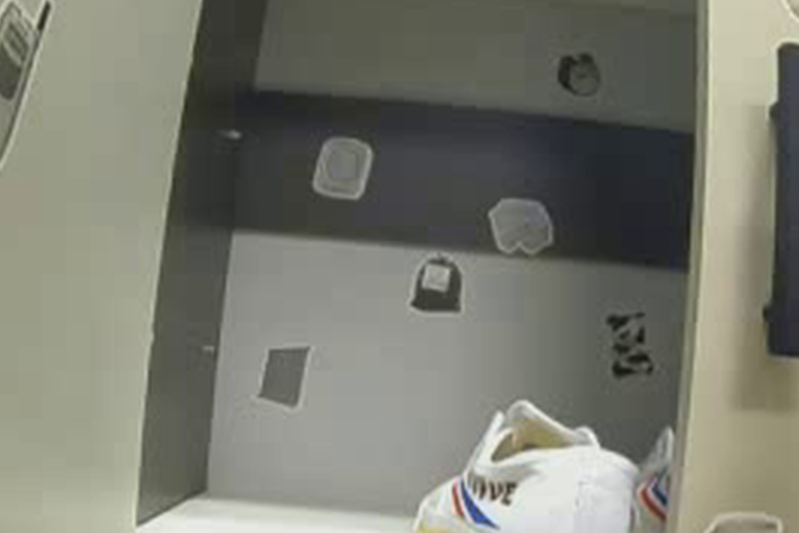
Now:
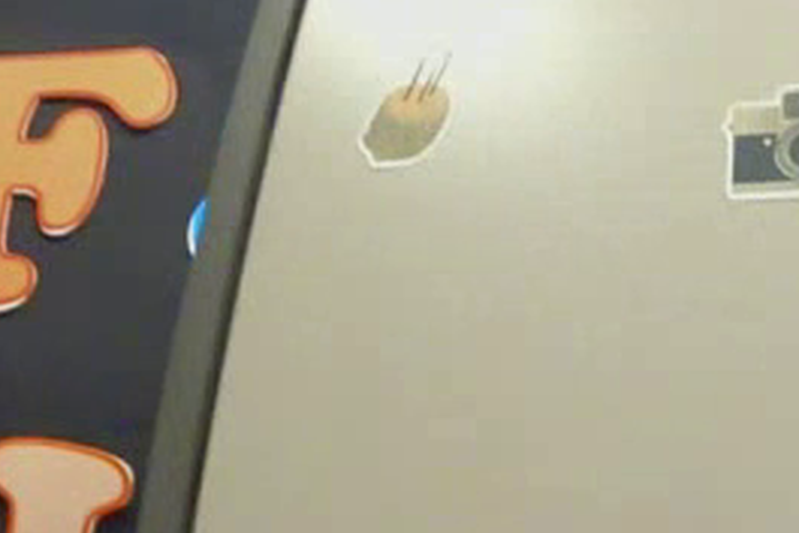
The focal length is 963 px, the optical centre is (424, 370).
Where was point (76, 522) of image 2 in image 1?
hidden
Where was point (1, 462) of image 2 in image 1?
out of view
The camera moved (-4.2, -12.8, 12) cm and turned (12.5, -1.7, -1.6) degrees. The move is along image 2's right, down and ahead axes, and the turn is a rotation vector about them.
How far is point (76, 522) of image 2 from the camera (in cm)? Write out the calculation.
Match in image 1: hidden, so can't triangulate
Depth ≈ 75.6 cm
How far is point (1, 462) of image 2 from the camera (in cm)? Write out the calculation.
Match in image 1: out of view, so can't triangulate
Depth ≈ 75.3 cm
